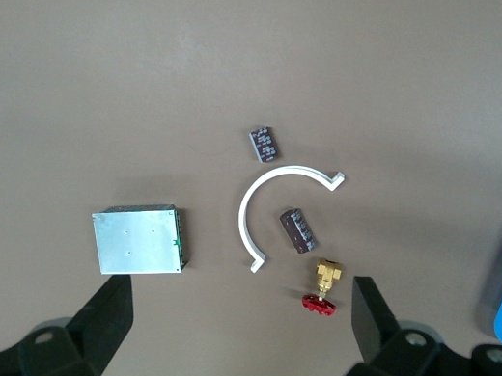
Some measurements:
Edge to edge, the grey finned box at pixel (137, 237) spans 5.2in.
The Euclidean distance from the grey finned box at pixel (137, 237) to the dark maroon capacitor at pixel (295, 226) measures 9.4in.
